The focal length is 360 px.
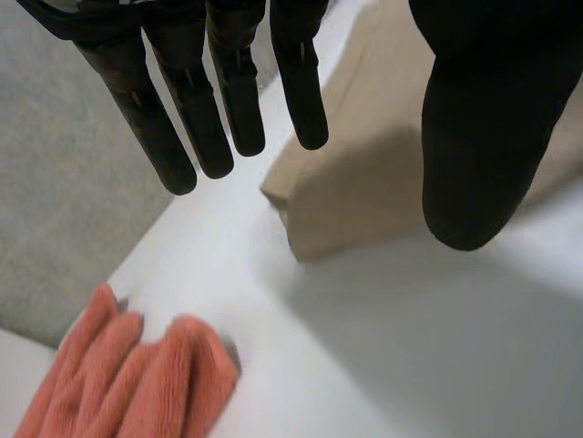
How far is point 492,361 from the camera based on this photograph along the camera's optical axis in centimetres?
12.3

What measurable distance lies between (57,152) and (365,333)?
20.98 inches

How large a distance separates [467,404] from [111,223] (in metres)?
0.572

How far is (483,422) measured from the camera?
0.114 meters

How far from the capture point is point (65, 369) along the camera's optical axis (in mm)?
336

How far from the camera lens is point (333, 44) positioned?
0.485 m

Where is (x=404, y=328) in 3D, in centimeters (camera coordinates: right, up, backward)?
(4.9, -4.6, -15.4)

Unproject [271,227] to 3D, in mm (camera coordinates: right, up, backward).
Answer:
(-17, -5, -290)

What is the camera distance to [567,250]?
0.130m

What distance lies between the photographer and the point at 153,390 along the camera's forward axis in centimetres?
19.7

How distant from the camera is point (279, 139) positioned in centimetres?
40.6

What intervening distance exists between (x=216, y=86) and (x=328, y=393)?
54.0 cm

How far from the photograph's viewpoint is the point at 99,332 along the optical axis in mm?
363

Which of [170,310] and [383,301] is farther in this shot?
[170,310]

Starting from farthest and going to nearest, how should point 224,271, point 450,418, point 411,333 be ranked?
point 224,271
point 411,333
point 450,418

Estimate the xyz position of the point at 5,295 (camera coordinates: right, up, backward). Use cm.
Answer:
(-43.3, -11.0, -53.4)

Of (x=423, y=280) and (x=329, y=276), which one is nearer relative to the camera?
(x=423, y=280)

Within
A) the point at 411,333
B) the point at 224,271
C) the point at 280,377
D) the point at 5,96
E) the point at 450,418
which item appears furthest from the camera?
the point at 5,96

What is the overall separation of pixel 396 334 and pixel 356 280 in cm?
4.2

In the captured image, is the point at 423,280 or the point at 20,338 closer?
the point at 423,280

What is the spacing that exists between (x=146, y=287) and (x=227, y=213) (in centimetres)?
14.1

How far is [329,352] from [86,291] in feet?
1.778

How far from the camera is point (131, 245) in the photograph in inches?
23.23
